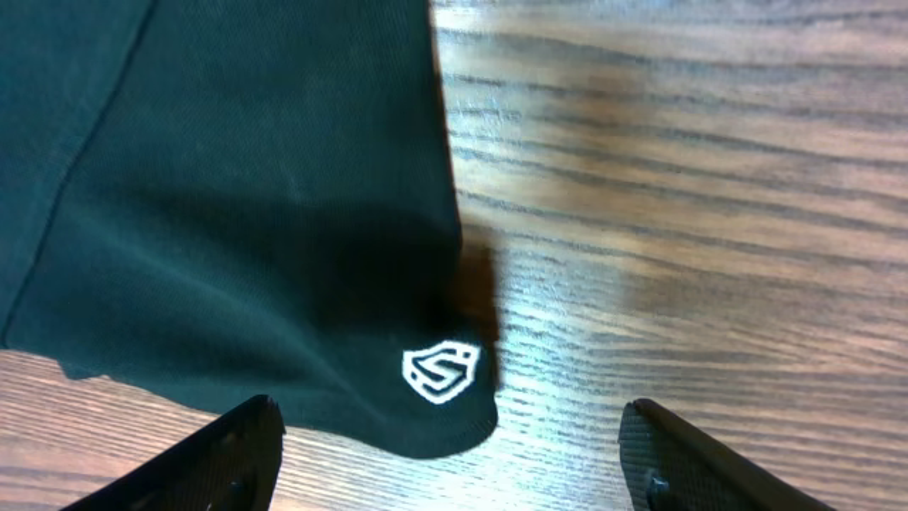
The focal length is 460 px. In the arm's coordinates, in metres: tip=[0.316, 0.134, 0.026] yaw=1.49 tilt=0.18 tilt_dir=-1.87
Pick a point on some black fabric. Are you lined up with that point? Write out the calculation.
Black fabric: pixel (231, 227)
Going straight down, the gripper lands at: (469, 344)
Offset right in the picture ~ -0.067 m
Offset up in the picture ~ 0.027 m
Picture right, in the arm's axes = (cos(yaw), sin(yaw)) = (cos(1.49), sin(1.49)) = (0.081, 0.997)
Picture up, in the arm's axes = (-sin(yaw), cos(yaw)) = (-0.997, 0.081)
Move = offset right * picture right + offset up * picture up = -0.067 * (0.081, 0.997) + 0.027 * (-0.997, 0.081) = (-0.032, -0.065) m
Goal = tip + move = (0.316, 0.134) + (-0.032, -0.065) = (0.284, 0.069) m
Length of the move = sqrt((-0.032)**2 + (-0.065)**2) = 0.072 m
Lined up (within 0.02 m)? 0.072 >= 0.02, so no
